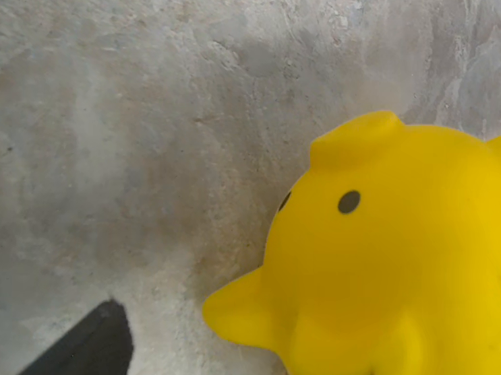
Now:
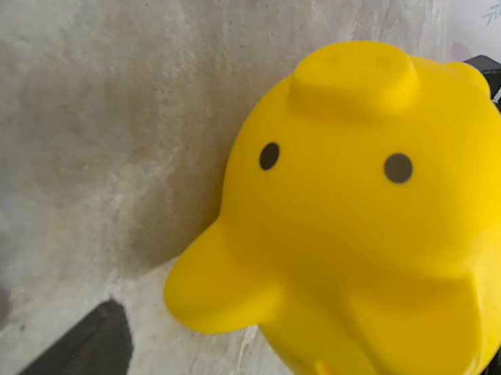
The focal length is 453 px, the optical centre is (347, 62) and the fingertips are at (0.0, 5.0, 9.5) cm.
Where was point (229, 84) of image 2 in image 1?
[279, 178]
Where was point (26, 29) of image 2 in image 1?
[90, 210]
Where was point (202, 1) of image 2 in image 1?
[235, 124]
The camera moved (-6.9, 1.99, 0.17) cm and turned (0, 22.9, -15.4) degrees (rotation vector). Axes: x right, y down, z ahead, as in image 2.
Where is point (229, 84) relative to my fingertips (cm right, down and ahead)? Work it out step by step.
In image 1: (279, 178)
Lens distortion: small
Corrected for the turn = (279, 178) rotated by (0, -22.9, 15.4) degrees = (36, 145)
Disparity in x = 36 − 229 = -193 px
Pixels from centre = 36 − 347 = -311 px
Depth = (focal length × move right − pixels from centre × move ahead) ÷ disparity = (453 × (-6.9) − (-311) × 0.17) ÷ (-193) = (-3125.7 − (-52.87)) ÷ (-193) = -3072.83 ÷ (-193) = 15.9 cm
Right of the camera = (x − centre x) × depth ÷ focal length = (229 − 347) × 15.9 ÷ 453 = -4.1 cm
Down from the camera = (y − centre y) × depth ÷ focal length = (84 − 62) × 15.9 ÷ 453 = 0.8 cm
Offset = (right, down, depth) − fingertips = (-4.1, 0.8, 15.9) − (0.0, 5.0, 9.5) = (-4.1, -4.2, 6.4) cm
If I closed now, would that point be between the fingertips? no
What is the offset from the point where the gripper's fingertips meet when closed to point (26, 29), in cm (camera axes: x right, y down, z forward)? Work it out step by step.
In image 1: (90, 210)
Lens distortion: small
Corrected for the turn = (90, 210) rotated by (0, -22.9, 15.4) degrees = (-294, 138)
Disparity in x = -294 − 26 = -320 px
Pixels from centre = -294 − 347 = -641 px
Depth = (focal length × move right − pixels from centre × move ahead) ÷ disparity = (453 × (-6.9) − (-641) × 0.17) ÷ (-320) = (-3125.7 − (-108.97)) ÷ (-320) = -3016.73 ÷ (-320) = 9.4 cm
Right of the camera = (x − centre x) × depth ÷ focal length = (26 − 347) × 9.4 ÷ 453 = -6.7 cm
Down from the camera = (y − centre y) × depth ÷ focal length = (29 − 62) × 9.4 ÷ 453 = -0.7 cm
Offset = (right, down, depth) − fingertips = (-6.7, -0.7, 9.4) − (0.0, 5.0, 9.5) = (-6.7, -5.7, -0.1) cm
If I closed now, would that point be between the fingertips? no
